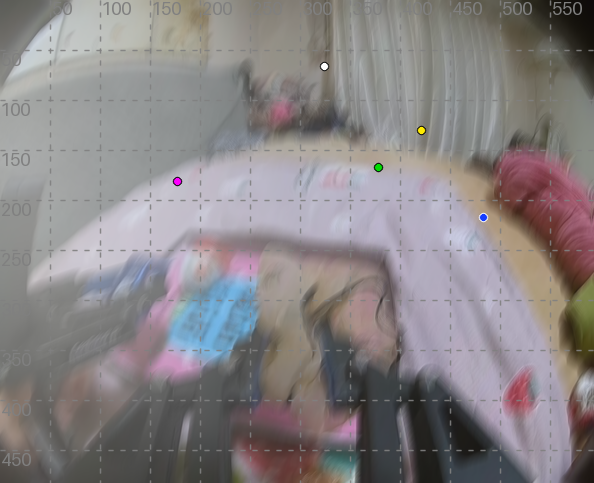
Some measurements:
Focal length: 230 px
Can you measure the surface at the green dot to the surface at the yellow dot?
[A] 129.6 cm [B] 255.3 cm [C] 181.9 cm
C
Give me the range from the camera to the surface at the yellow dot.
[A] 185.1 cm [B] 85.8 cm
A
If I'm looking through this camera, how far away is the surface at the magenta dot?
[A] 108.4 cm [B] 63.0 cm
B
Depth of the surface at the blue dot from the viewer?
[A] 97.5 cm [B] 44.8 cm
B
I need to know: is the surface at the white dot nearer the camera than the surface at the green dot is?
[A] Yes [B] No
B
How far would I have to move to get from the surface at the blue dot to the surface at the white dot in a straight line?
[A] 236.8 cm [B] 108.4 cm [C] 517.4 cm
A
